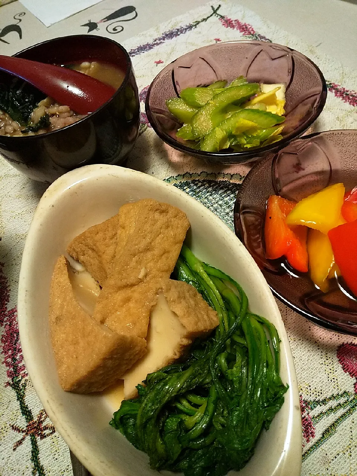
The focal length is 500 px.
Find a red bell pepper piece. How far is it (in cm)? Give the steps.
Pixel: (284, 234)
Endpoints: (270, 196), (298, 270)
Apparent size = √((298 - 270)² + (270 - 196)²) = 79 px
Real size ≈ 4.7 cm
Distance = focal length × real size / apparent size = 500 × 4.7 / 79 = 29.7 cm
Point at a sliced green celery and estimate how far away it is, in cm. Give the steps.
Pixel: (219, 107)
Endpoints: (192, 130), (256, 83)
Apparent size = √((256 - 192)² + (130 - 83)²) = 79 px
Real size ≈ 5.6 cm
Distance = focal length × real size / apparent size = 500 × 5.6 / 79 = 35.4 cm
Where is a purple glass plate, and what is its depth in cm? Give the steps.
Pixel: (229, 69)
Endpoints: (146, 97), (325, 81)
Apparent size = √((325 - 146)² + (97 - 81)²) = 180 px
Real size ≈ 13.7 cm
Distance = focal length × real size / apparent size = 500 × 13.7 / 180 = 38.1 cm
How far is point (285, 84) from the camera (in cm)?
38.3
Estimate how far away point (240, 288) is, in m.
0.273
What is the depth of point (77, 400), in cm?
25.9
